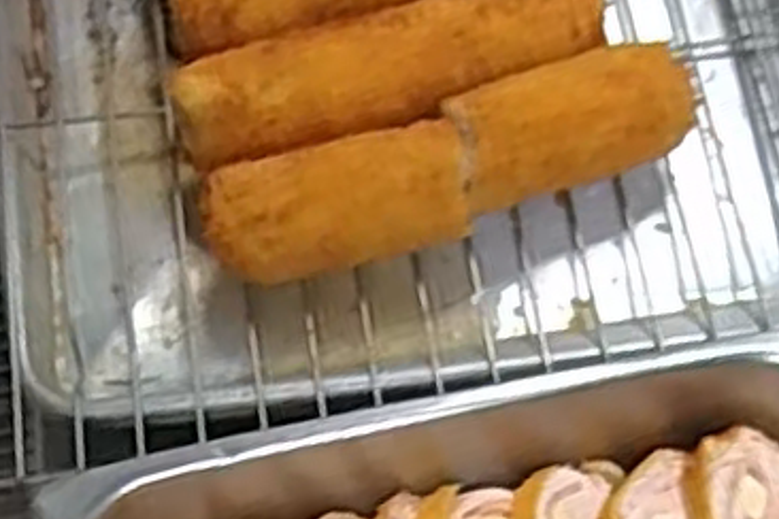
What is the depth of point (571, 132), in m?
0.510
